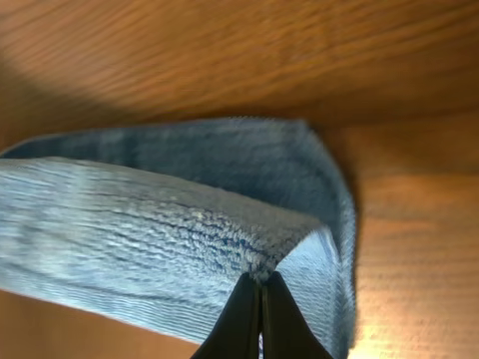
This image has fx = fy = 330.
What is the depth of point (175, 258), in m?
0.183
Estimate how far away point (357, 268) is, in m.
0.155
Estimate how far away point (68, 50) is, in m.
0.246
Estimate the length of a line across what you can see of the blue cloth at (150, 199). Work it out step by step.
Actual span: about 13.2 cm
Opposite edges: (140, 325), (156, 126)
Span in pixels = sqrt((156 - 140)^2 + (325 - 126)^2) = 200 px
